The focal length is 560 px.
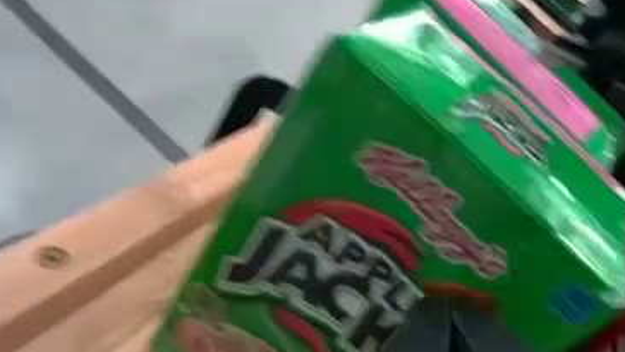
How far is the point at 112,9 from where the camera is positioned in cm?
209.7

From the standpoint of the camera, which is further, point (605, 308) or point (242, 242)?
point (242, 242)

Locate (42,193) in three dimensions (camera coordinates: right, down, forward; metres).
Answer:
(-0.639, 0.046, 1.444)

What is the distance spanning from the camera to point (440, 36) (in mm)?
119

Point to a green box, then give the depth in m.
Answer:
(414, 267), 0.105 m

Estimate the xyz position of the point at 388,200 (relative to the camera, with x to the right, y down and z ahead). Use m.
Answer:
(0.014, 0.005, 0.103)

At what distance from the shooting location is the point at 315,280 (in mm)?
118

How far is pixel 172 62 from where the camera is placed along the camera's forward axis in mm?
2051

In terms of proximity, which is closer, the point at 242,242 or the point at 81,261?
the point at 242,242

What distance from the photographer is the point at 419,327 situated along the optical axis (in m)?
0.085

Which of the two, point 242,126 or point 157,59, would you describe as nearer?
point 242,126

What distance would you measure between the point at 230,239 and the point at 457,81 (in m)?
0.060

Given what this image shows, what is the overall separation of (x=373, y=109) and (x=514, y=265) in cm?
3.7

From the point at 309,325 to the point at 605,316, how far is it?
0.063 meters

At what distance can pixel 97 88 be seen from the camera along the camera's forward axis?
5.867 feet

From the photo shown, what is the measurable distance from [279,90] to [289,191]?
44.0 centimetres

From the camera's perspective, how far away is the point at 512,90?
0.389ft

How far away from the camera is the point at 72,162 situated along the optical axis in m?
1.554
